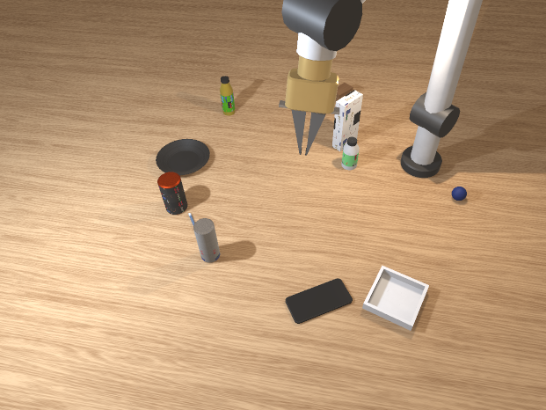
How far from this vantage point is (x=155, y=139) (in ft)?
5.20

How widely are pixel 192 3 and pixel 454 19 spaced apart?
1600 millimetres

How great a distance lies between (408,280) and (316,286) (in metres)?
0.23

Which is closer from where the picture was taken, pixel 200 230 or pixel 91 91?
pixel 200 230

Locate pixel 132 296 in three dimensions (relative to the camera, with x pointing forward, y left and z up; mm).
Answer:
(1169, 365, -239)

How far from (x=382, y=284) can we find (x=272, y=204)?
0.41m

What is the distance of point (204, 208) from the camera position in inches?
53.62

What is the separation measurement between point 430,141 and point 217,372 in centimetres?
88.0

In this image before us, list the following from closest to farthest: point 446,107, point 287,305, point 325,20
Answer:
point 325,20, point 287,305, point 446,107

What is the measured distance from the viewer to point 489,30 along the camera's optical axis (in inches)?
79.04

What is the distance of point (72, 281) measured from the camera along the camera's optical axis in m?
1.21

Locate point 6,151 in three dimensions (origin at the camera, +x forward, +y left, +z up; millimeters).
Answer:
(1570, 927, 185)

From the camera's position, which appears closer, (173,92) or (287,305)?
(287,305)

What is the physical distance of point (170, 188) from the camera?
1262 mm

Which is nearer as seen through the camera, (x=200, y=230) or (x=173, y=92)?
(x=200, y=230)

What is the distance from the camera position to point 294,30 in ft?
2.63

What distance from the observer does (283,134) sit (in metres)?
1.58

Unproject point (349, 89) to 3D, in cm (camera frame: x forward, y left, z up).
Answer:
(167.7, -28.6, 43.2)

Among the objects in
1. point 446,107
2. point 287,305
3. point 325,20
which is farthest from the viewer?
point 446,107

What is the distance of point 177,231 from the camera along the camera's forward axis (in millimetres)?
1307

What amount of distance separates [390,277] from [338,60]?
1069mm

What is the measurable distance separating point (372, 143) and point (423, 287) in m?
0.57

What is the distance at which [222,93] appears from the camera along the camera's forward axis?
1.59 metres
